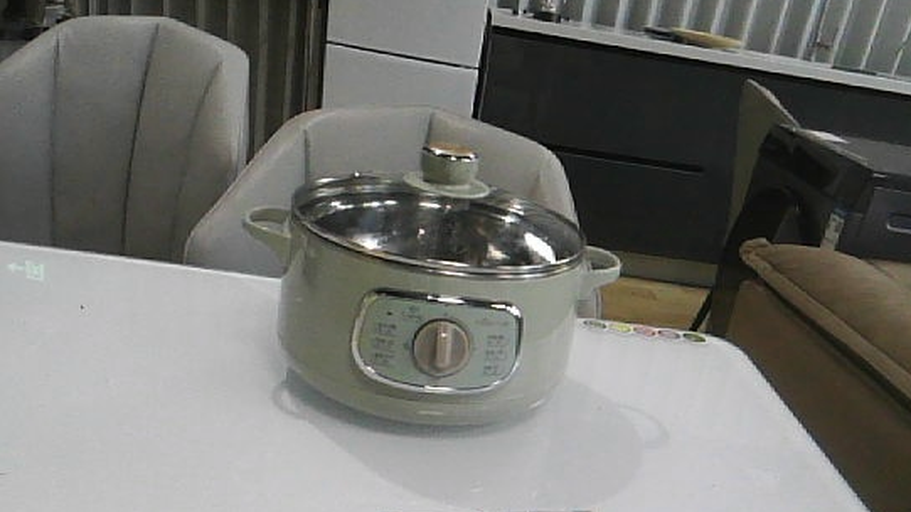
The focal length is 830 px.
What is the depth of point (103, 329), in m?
0.716
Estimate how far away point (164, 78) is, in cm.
141.1
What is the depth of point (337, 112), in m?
1.020
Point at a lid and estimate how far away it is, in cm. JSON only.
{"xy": [470, 228], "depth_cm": 62.5}
